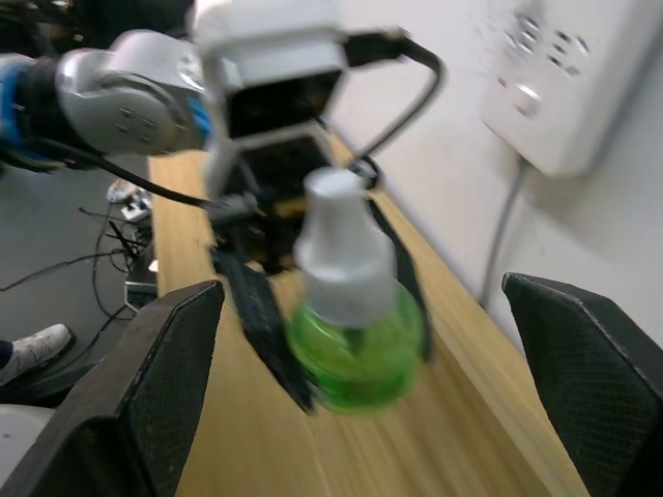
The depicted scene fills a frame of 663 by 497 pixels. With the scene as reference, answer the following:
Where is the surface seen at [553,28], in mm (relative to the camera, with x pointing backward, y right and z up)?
(-209, 116, 116)

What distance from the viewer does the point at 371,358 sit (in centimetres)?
12.4

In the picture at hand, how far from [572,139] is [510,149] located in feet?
0.261

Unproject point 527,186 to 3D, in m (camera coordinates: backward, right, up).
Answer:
(-0.293, 0.143, 0.045)

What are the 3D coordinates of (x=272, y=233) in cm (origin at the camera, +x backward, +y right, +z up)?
(-17.8, -2.6, 0.7)

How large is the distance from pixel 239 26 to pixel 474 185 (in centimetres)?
27.4

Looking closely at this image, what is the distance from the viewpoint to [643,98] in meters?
0.203

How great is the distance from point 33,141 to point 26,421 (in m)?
0.225

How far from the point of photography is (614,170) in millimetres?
226

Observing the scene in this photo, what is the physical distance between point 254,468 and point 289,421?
4.0cm

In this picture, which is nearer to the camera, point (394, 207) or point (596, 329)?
point (596, 329)

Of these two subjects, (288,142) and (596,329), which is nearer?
(596,329)

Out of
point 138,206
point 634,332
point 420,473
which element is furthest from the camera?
point 138,206

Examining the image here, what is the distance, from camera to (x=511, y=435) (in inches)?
11.43

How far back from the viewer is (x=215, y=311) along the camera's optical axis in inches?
3.82

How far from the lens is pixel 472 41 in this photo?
1.000 ft

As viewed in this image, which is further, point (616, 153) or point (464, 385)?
point (464, 385)

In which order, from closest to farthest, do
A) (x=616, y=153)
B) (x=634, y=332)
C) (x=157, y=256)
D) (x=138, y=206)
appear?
(x=634, y=332)
(x=616, y=153)
(x=157, y=256)
(x=138, y=206)

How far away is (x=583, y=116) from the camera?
21.1 cm

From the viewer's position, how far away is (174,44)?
23.6 cm

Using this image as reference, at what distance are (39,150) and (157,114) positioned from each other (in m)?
0.089

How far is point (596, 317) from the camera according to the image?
7.2 centimetres
